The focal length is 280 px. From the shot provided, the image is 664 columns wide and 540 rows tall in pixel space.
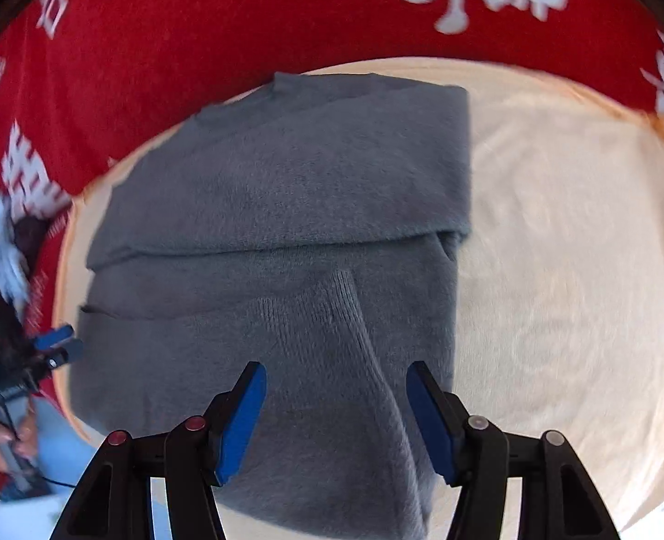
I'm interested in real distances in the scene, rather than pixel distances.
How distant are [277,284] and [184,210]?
13.8 cm

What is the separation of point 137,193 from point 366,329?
0.34 m

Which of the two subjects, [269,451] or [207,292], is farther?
[207,292]

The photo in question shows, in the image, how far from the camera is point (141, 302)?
24.3cm

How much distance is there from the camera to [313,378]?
6.84 inches

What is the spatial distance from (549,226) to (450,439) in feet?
0.68

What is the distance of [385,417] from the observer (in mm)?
152

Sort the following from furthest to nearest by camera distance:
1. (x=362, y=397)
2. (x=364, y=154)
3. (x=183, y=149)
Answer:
(x=183, y=149) → (x=364, y=154) → (x=362, y=397)

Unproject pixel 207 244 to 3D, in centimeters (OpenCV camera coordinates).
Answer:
(-10.9, -2.3, 23.1)

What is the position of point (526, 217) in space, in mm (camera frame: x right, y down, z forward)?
(162, -47, 193)

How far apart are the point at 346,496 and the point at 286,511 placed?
4.8 cm

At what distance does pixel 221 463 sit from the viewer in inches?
2.40

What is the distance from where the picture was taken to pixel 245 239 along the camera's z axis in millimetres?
219

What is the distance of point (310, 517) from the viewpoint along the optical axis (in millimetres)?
136

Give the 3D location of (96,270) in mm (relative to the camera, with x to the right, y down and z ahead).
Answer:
(-334, -8, 296)

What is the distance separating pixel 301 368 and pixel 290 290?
5.6 cm

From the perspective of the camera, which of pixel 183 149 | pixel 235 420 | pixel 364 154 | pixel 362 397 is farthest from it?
pixel 183 149

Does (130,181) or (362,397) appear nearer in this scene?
(362,397)

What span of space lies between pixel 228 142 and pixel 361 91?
151 mm

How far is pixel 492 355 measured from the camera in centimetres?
16.9

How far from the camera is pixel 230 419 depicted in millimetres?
77

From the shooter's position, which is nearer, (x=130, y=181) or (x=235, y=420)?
(x=235, y=420)

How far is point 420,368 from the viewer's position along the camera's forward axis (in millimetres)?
106
